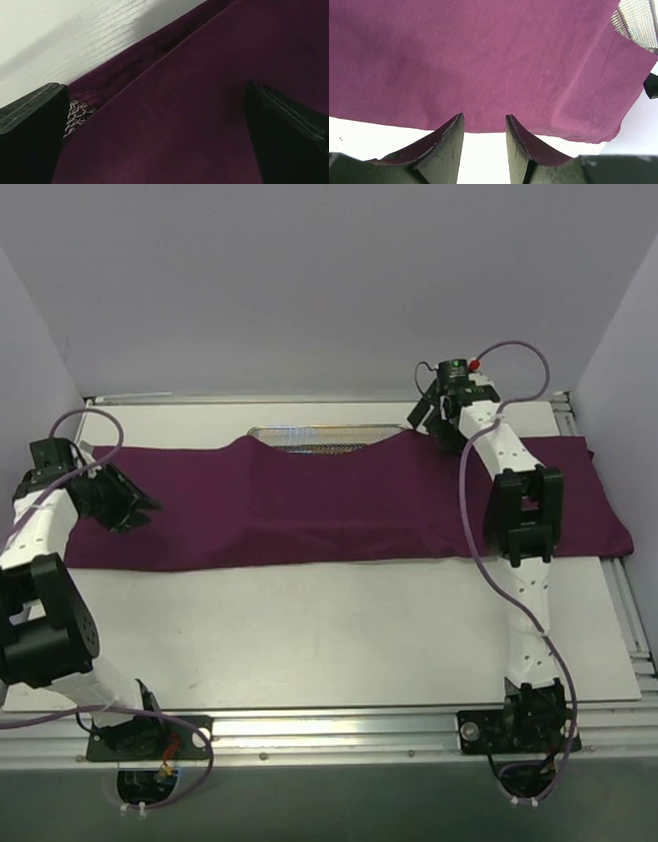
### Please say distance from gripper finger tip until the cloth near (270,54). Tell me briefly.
Something like 5.4 cm.

